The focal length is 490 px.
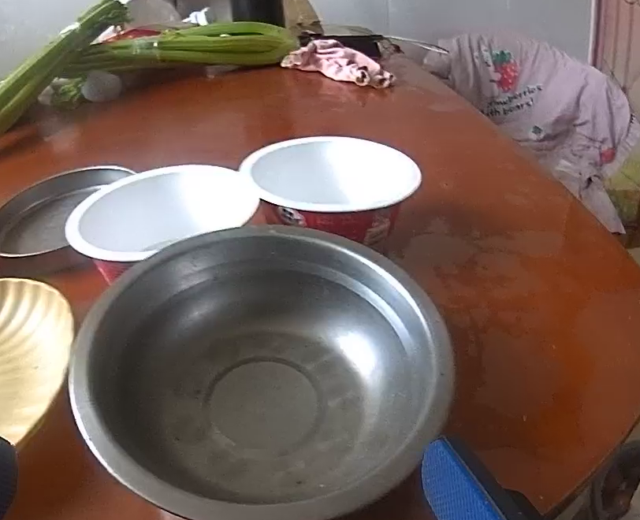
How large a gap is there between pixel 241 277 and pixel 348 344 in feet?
0.197

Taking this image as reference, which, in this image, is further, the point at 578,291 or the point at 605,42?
the point at 605,42

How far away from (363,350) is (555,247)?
0.617 ft

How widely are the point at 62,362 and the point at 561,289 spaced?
0.286 meters

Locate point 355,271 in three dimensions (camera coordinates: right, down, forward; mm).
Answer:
(16, 5, 224)

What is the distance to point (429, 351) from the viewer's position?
182 millimetres

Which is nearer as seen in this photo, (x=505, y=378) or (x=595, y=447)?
(x=595, y=447)

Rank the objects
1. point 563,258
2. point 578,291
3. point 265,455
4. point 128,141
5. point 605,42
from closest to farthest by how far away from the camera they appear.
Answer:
point 265,455 < point 578,291 < point 563,258 < point 128,141 < point 605,42

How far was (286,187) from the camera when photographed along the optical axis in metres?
0.329

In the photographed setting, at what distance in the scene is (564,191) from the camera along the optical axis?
0.395m

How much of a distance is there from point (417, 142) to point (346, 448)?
0.356m

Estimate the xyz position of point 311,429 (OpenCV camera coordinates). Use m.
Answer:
(-0.002, 0.072, 0.199)

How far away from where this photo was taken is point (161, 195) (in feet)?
0.988

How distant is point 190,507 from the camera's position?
127 millimetres

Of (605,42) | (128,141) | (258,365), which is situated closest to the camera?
(258,365)

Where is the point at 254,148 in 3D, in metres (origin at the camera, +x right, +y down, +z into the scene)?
(-0.061, -0.110, 0.466)

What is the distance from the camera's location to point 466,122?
53.1 centimetres

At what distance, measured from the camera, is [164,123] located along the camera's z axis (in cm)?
54.9

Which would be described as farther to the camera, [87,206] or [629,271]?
[629,271]

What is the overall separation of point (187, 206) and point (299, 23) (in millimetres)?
847

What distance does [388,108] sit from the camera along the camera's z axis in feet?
1.855

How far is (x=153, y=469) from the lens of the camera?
0.485 ft

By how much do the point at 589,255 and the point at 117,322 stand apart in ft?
1.013
